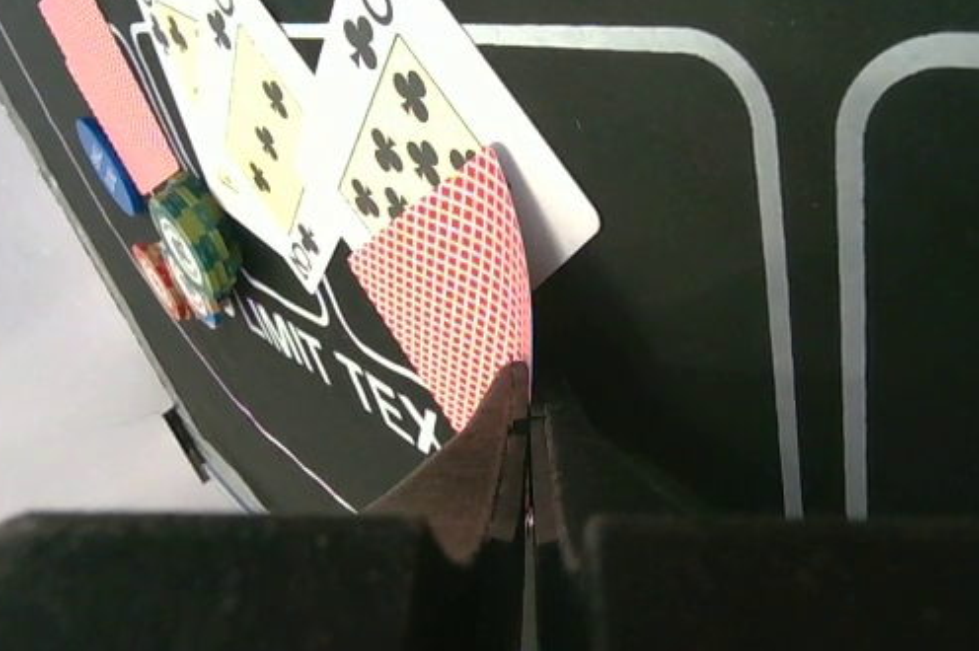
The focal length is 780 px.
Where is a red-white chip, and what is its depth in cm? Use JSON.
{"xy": [150, 263], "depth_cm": 34.3}
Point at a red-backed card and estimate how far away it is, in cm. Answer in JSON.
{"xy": [445, 279], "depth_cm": 15.2}
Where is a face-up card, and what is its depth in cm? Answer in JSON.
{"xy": [387, 6], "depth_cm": 12.8}
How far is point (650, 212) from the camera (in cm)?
10.6
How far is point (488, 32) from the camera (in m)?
0.112
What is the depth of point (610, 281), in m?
0.120
